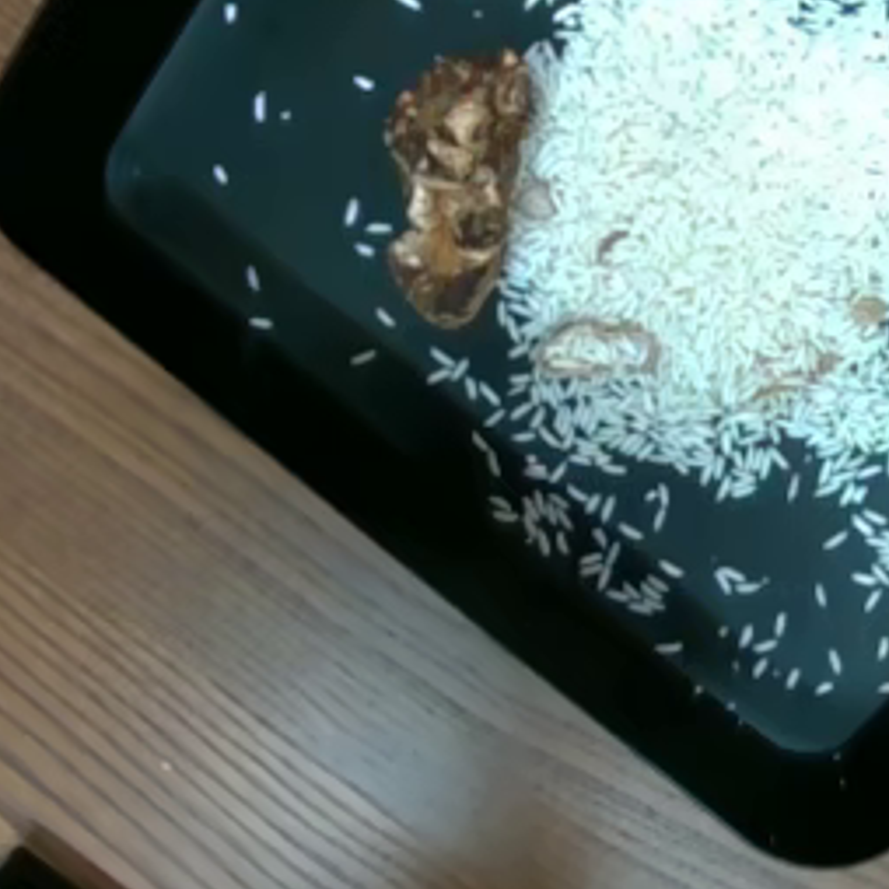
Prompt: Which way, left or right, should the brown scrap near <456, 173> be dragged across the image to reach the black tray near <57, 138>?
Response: Left

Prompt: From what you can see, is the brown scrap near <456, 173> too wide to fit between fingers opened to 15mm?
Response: Yes

